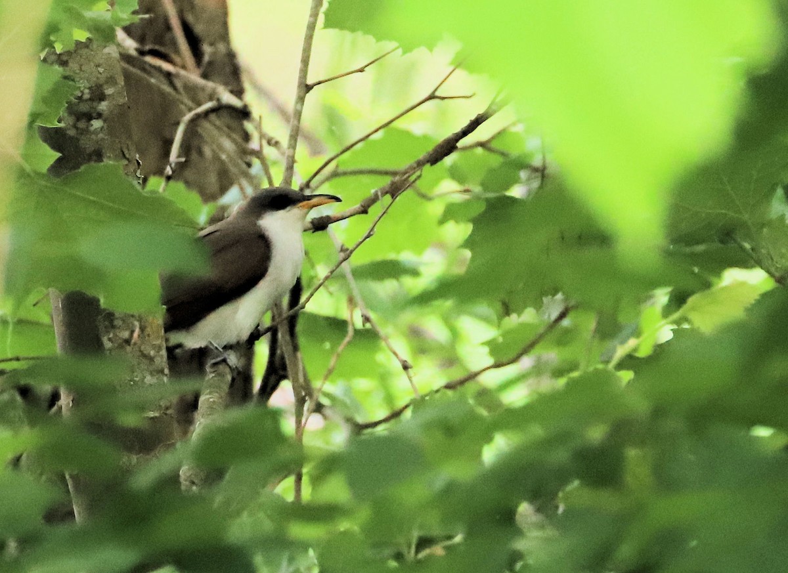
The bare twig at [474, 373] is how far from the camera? ~70.5 centimetres
